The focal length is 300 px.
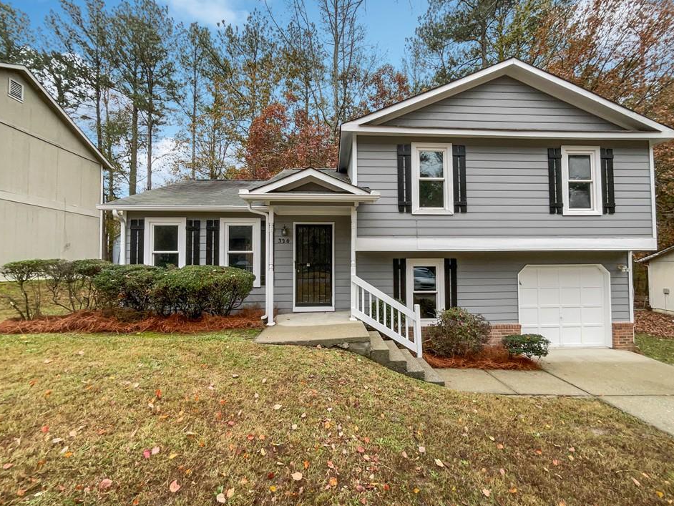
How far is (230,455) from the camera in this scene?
2537mm

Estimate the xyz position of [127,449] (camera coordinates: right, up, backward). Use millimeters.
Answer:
(-1728, -1619, -2523)

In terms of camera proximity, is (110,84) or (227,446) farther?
(110,84)

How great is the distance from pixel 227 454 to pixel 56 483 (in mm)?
1154

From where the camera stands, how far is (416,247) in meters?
6.57

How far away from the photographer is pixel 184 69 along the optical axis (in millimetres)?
16864

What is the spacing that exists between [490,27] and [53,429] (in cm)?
1840

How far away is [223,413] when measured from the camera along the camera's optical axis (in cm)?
305

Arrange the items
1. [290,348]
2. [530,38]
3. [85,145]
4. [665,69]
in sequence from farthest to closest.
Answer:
1. [85,145]
2. [530,38]
3. [665,69]
4. [290,348]

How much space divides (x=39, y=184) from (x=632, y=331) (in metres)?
19.7

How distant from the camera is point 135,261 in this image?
7.74 metres

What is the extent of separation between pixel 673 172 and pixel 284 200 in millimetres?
12738

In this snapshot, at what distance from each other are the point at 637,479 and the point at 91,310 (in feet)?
28.3

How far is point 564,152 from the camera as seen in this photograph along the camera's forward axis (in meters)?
6.88

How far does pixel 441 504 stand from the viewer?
2.28 metres

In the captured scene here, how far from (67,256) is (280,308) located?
1135cm

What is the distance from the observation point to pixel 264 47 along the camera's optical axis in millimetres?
15650

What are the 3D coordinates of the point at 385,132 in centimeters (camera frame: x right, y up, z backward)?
(109, 269, -659)

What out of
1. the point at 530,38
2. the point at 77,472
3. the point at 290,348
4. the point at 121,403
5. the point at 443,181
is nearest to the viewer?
the point at 77,472

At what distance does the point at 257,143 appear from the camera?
14.2m

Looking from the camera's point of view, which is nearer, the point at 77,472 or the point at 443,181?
the point at 77,472

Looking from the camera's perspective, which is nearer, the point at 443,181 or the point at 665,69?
the point at 443,181

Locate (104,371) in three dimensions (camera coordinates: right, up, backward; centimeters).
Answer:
(-282, -144, -372)
